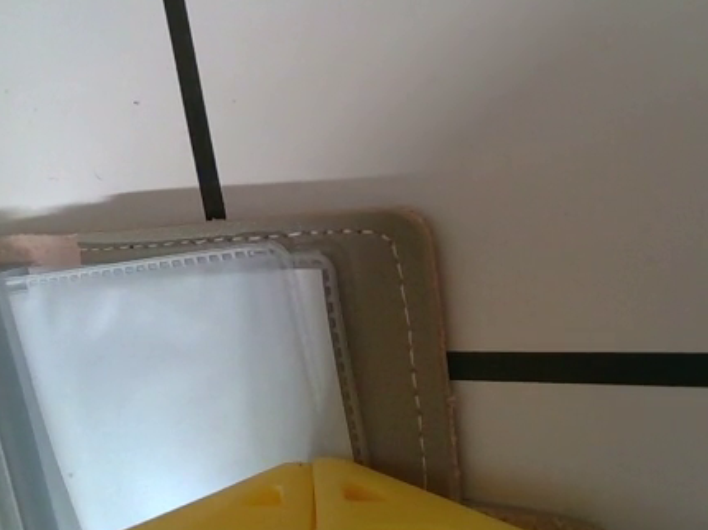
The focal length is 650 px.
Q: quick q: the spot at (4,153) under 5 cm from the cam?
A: No
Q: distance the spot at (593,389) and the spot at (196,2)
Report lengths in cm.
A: The distance separating the spot at (593,389) and the spot at (196,2) is roughly 7.3 cm.
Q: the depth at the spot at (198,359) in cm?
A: The distance from the camera to the spot at (198,359) is 9.8 cm.
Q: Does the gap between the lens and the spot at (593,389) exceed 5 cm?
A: Yes
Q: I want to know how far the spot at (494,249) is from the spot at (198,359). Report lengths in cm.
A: The distance of the spot at (494,249) from the spot at (198,359) is about 4.7 cm.
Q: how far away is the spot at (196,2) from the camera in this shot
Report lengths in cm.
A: The spot at (196,2) is at a depth of 9.0 cm.
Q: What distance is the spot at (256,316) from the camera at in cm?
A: The spot at (256,316) appears at a camera distance of 9.2 cm.
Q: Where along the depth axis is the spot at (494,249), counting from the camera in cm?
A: The camera is separated from the spot at (494,249) by 8.0 cm.
